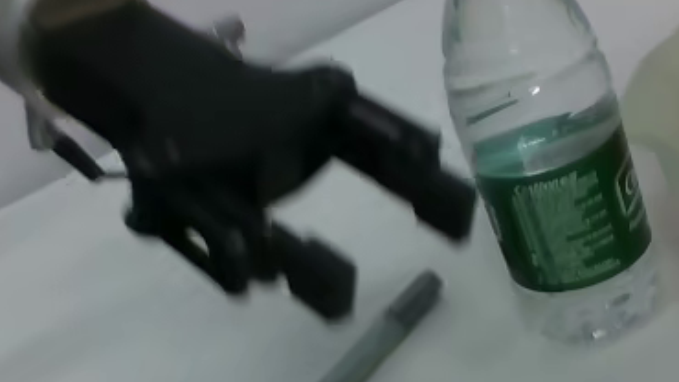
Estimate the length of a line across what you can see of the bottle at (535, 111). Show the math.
Real size: about 5.7 cm
Edges: (459, 137), (611, 86)
Size in pixels = sqrt((611 - 459)^2 + (137 - 86)^2) = 160 px
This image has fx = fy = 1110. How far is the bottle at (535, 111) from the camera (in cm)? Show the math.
Depth = focal length * real size / size in pixels = 1110 * 5.7 / 160 = 39.5 cm
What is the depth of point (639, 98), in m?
0.49
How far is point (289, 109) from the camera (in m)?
0.35
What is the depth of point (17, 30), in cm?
38.9
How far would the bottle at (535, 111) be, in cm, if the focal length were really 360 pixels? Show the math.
Depth = focal length * real size / size in pixels = 360 * 5.7 / 160 = 12.8 cm
